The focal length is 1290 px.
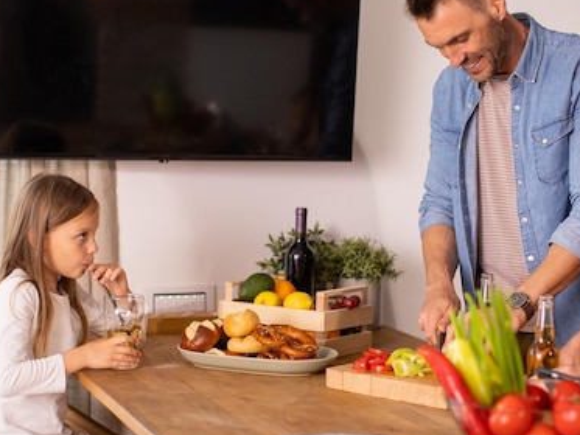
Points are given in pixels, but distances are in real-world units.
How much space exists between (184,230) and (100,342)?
942 millimetres

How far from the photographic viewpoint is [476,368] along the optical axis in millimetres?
1818

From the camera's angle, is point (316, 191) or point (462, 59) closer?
point (462, 59)

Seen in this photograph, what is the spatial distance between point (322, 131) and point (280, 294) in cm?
72

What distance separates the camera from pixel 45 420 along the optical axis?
310 centimetres

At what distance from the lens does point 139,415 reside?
2.54 m

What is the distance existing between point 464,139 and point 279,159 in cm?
79

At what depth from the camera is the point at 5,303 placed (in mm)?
3035

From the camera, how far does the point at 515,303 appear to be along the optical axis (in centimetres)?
281

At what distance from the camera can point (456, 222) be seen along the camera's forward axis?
130 inches

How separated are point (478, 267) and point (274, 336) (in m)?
0.60

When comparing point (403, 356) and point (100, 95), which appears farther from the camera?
point (100, 95)

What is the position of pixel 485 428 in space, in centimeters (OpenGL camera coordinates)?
(27, -29, -179)

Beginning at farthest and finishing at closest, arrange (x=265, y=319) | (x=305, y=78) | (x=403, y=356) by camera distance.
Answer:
(x=305, y=78)
(x=265, y=319)
(x=403, y=356)

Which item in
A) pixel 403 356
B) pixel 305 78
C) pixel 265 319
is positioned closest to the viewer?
pixel 403 356

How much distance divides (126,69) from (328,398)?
145 cm

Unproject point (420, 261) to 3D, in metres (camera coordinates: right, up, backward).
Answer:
(0.42, -0.14, -4.19)

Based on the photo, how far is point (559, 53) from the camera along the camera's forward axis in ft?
10.2

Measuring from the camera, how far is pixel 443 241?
3326 mm

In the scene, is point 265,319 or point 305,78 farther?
point 305,78

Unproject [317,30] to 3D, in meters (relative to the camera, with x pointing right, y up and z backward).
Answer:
(0.08, 0.56, -3.89)

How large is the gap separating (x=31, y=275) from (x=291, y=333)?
635 mm

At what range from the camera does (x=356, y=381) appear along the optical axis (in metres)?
2.70
